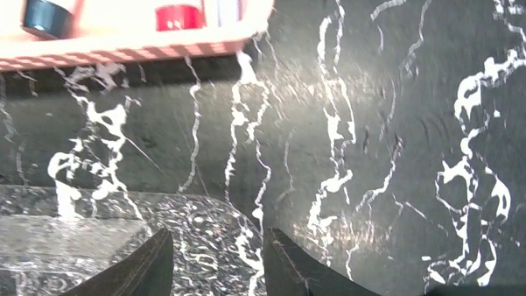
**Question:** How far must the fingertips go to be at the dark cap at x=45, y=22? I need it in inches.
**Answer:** 7.1

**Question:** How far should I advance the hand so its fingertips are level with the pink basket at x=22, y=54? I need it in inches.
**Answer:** 3.6

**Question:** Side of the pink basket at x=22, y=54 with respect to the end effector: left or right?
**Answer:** left

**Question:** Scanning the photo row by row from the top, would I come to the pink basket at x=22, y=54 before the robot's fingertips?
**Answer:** yes

